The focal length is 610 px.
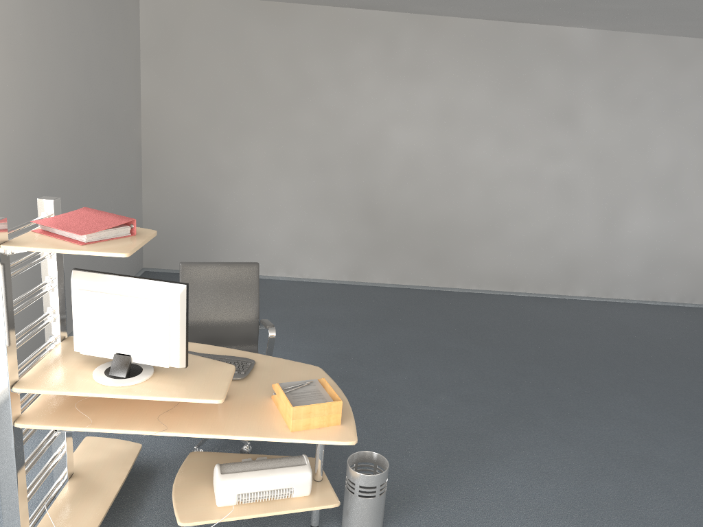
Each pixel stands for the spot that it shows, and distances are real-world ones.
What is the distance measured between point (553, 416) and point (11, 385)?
3.48m

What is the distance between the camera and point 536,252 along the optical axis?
7081mm

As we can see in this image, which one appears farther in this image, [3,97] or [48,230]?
[3,97]

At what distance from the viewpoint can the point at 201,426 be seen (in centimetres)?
254

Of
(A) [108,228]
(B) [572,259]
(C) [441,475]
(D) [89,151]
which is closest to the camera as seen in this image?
(A) [108,228]

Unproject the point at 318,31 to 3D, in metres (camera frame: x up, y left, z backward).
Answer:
(2.43, 0.34, -6.38)

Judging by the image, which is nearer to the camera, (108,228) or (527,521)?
(108,228)

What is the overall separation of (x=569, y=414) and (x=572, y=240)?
10.2 feet

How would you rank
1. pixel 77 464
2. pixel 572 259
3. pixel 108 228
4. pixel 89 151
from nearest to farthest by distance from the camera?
1. pixel 108 228
2. pixel 77 464
3. pixel 89 151
4. pixel 572 259

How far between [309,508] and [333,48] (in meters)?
4.98

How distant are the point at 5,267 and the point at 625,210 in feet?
21.2

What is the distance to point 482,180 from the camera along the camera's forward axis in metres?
6.84

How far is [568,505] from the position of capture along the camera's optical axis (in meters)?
3.40

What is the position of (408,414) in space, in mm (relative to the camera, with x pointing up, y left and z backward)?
(-1053, -401, -4255)

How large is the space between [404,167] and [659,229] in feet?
10.1

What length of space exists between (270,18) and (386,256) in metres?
2.86

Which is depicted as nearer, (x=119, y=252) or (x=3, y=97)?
(x=119, y=252)

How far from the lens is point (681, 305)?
727 centimetres

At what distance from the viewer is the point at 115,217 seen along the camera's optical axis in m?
2.55

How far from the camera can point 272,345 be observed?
354 centimetres

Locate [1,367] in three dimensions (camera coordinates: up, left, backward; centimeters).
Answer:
(-41, 137, -239)

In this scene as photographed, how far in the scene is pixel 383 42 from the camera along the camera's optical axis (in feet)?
21.1

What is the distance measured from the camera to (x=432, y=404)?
4419 mm
